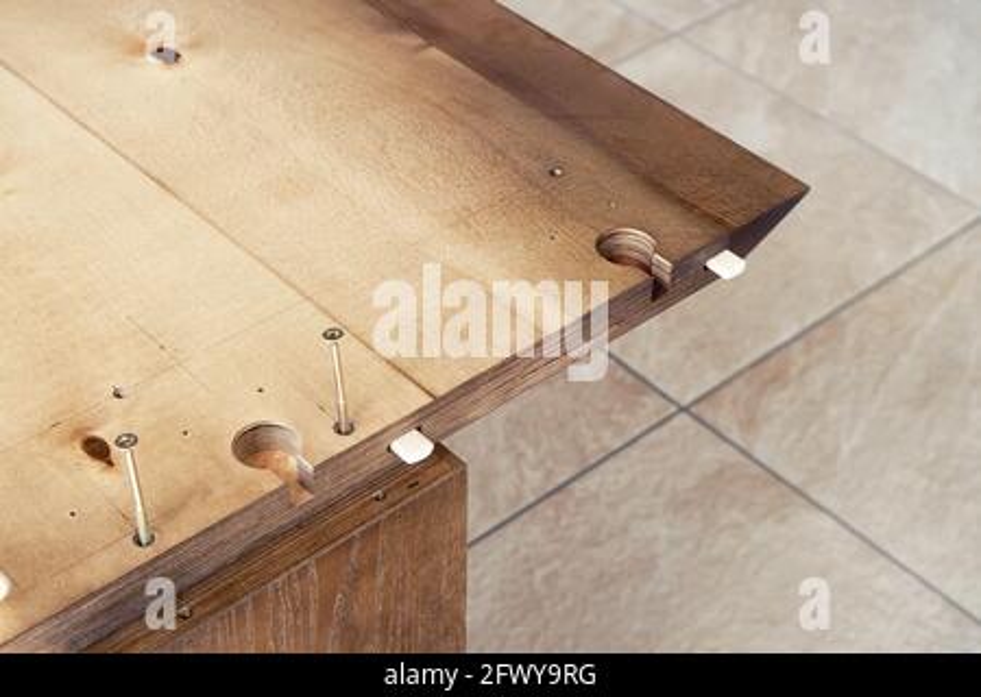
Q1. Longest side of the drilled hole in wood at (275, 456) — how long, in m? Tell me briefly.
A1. Maybe 0.029 m.

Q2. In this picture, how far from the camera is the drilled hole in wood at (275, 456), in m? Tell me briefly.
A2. Around 0.789 m.

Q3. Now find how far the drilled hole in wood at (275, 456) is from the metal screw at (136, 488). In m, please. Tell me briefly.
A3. Roughly 0.058 m in a straight line.

